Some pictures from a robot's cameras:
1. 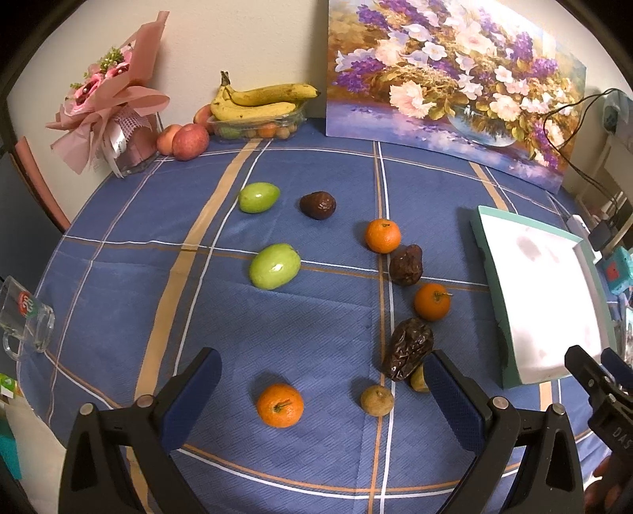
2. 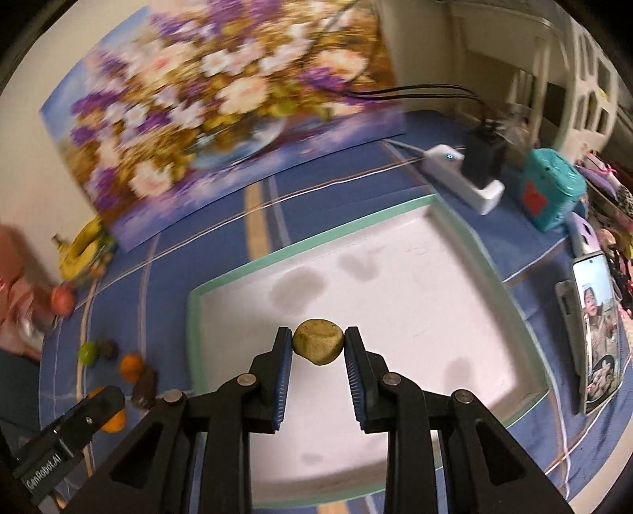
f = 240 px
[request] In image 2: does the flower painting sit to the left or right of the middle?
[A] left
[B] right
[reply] [A]
